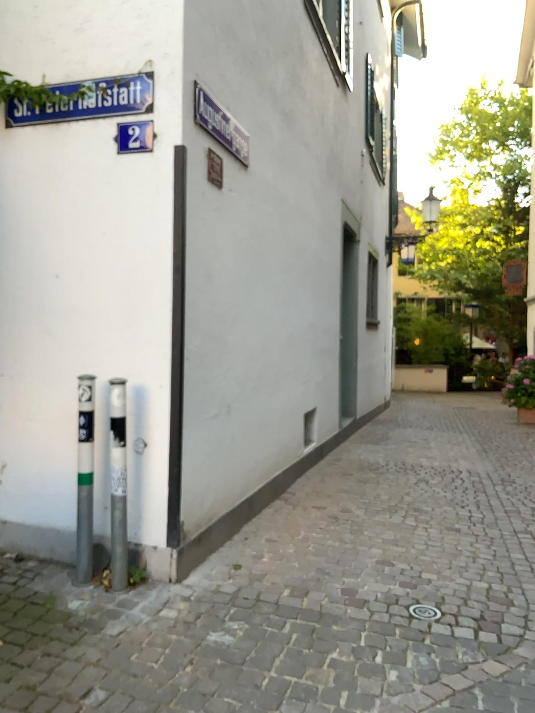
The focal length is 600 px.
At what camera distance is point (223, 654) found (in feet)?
7.72

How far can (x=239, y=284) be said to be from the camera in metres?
3.92

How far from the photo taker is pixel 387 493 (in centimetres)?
495

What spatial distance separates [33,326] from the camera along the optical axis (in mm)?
3264

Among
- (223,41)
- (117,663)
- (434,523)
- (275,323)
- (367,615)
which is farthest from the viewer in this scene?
(275,323)

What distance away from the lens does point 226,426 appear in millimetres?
3715

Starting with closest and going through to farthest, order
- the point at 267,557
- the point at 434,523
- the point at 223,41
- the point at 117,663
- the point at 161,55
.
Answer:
the point at 117,663 → the point at 161,55 → the point at 267,557 → the point at 223,41 → the point at 434,523

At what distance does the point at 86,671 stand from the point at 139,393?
50.6 inches

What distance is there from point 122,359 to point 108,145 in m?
1.11

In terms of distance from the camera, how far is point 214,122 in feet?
11.3

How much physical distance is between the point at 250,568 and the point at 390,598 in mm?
738

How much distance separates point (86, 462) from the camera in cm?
315

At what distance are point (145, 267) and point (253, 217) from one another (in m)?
1.34

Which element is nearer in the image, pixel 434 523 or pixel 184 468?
pixel 184 468

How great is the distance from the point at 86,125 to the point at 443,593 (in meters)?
3.01

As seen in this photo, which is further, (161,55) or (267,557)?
(267,557)

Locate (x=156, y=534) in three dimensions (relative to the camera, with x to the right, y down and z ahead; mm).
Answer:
(-550, 928, 2996)

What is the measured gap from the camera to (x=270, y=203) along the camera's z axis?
457cm

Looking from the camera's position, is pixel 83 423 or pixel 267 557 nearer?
pixel 83 423

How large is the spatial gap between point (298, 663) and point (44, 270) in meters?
2.29

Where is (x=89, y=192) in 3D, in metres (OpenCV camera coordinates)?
(-0.93, -0.82, 3.15)

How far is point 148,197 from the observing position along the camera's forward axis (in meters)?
3.04

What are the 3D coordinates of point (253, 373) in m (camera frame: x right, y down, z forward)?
(-0.09, 0.17, 4.24)
